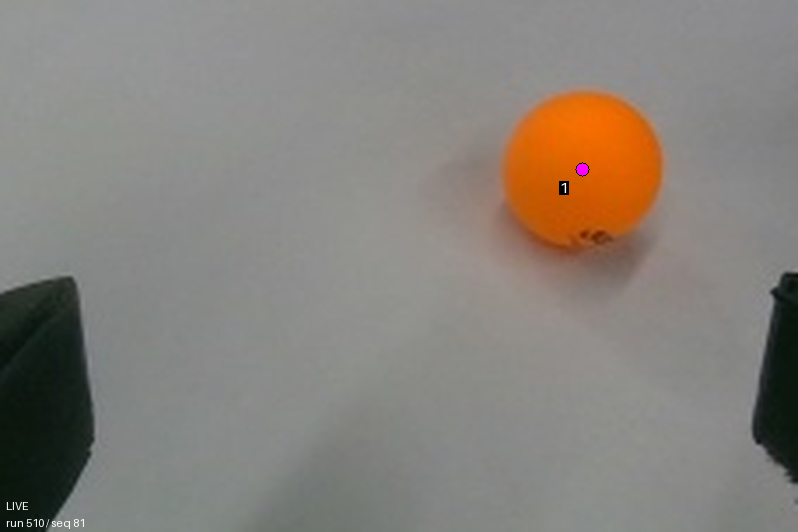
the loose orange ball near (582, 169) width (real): 39 millimeters
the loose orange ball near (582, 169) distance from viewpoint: 180 millimeters
